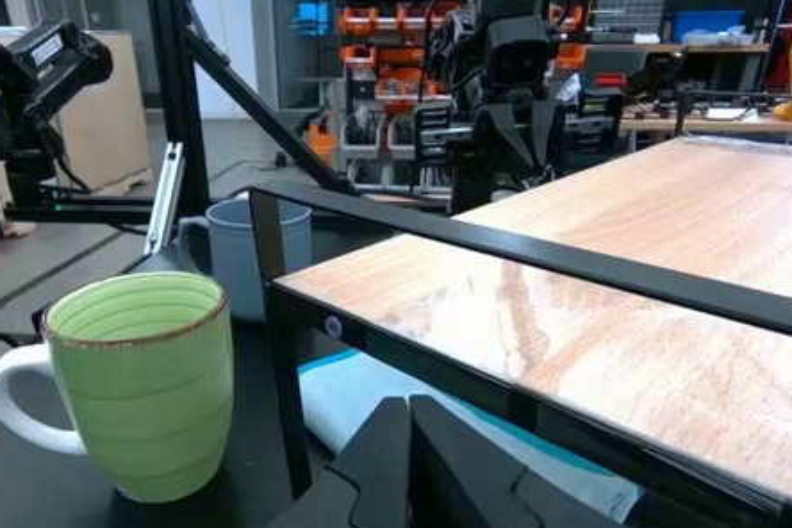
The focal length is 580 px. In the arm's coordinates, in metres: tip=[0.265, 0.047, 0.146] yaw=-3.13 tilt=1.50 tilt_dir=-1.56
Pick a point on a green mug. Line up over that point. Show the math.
Green mug: at (134, 354)
Spot straight below the gripper: (403, 467)
Offset right in the picture ≈ -0.108 m
Offset up in the picture ≈ 0.136 m
Picture right, in the arm's axes = (cos(yaw), sin(yaw)) = (cos(-3.13), sin(-3.13)) = (-1.000, -0.012)
Picture up, in the arm's axes = (-sin(yaw), cos(yaw)) = (0.012, -1.000)
Move = offset right · picture right + offset up · picture up = -0.108 · (-1.000, -0.012) + 0.136 · (0.012, -1.000) = (0.110, -0.135) m
Target = tip + move = (0.265, 0.047) + (0.110, -0.135) = (0.375, -0.088) m
Length of the move = √(0.110² + (-0.135)²) = 0.174 m
Already lined up (within 0.02 m)? 0.174 ≥ 0.02, so no
